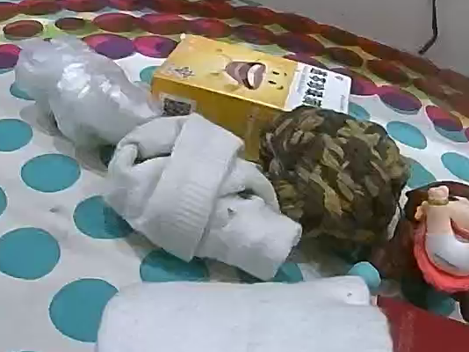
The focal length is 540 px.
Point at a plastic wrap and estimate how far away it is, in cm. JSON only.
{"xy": [82, 96], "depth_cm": 20.4}
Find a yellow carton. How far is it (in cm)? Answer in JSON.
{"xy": [241, 91], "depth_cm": 22.6}
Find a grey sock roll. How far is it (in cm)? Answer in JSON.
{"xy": [197, 197], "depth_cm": 17.1}
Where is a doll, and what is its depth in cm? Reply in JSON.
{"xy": [451, 241], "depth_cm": 16.3}
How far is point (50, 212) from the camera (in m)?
0.197
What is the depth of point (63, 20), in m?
0.318
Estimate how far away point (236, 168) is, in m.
0.178
